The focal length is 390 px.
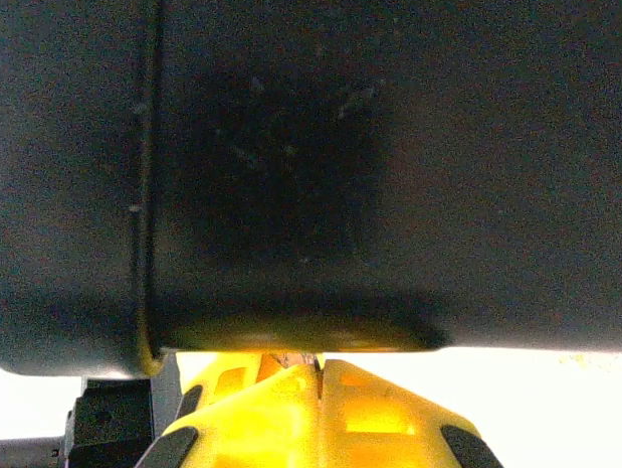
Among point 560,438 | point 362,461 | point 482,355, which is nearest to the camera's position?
point 362,461

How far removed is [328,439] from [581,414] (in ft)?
0.308

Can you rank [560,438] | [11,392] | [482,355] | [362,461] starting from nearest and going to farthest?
1. [362,461]
2. [560,438]
3. [482,355]
4. [11,392]

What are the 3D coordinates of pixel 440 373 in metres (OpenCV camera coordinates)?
(0.066, 0.071, 0.197)

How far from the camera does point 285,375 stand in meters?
0.083

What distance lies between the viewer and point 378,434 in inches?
2.40

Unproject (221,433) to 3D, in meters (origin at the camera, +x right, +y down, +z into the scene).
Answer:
(-0.014, 0.032, 0.063)

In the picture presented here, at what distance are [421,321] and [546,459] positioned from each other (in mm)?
107

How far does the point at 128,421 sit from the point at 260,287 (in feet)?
0.431

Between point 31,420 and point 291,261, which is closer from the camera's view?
point 291,261

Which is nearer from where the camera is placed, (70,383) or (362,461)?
(362,461)

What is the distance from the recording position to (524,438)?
13.8cm

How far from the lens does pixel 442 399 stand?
7.79 inches

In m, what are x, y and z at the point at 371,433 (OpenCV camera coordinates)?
(0.010, 0.031, 0.061)

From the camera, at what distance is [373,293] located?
0.061 metres

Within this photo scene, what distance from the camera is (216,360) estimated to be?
0.126 metres

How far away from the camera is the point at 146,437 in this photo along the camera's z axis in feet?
0.503

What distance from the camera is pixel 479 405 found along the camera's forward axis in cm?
16.5

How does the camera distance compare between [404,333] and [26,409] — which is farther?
[26,409]

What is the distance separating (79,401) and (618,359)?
0.181m

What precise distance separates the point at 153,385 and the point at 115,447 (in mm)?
29

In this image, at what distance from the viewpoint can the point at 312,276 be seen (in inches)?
2.38

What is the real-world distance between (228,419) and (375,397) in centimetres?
2.7
